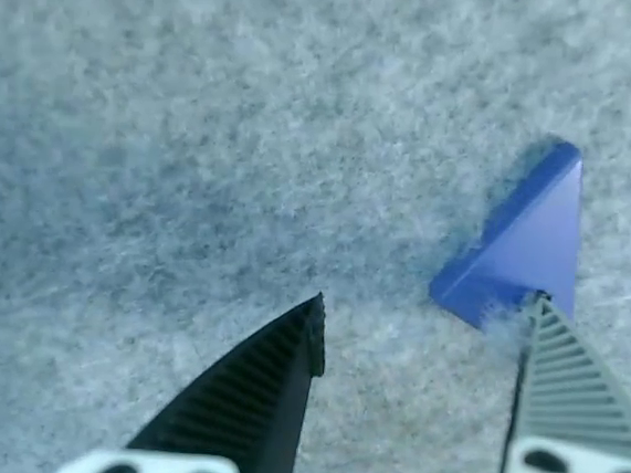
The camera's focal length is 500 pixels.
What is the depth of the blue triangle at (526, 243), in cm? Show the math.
Physical span ≈ 2.8 cm
Edges: (491, 212), (574, 285)
Span in the image = √((574 − 491)² + (285 − 212)²) = 111 px
Depth = focal length × physical span / span in the image = 500 × 2.8 / 111 = 12.6 cm
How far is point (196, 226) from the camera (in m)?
0.119
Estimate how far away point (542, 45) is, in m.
0.100
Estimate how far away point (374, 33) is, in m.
0.099
